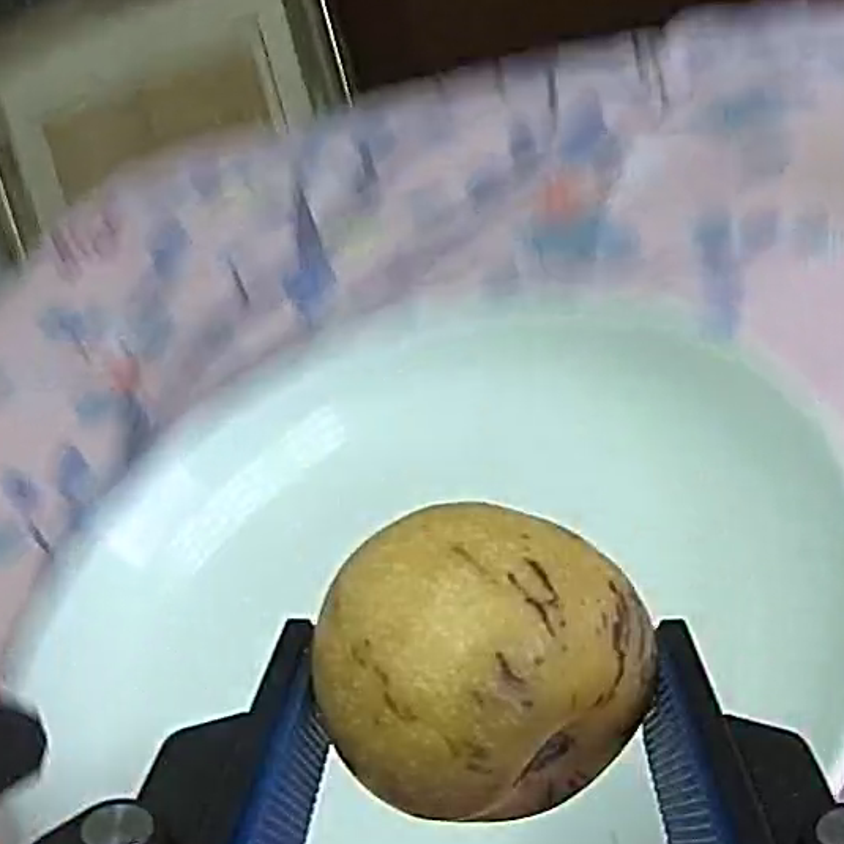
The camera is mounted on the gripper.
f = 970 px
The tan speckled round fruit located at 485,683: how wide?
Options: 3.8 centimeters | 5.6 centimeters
3.8 centimeters
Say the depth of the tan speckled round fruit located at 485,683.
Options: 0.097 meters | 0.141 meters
0.097 meters
